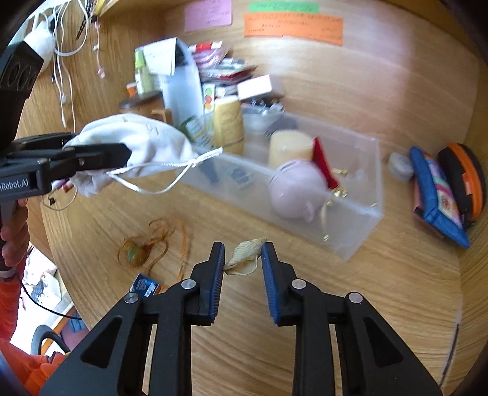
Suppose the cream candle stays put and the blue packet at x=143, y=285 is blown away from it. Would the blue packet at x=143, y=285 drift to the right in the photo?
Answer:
No.
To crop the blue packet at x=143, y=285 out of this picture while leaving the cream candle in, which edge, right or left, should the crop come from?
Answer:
Left.
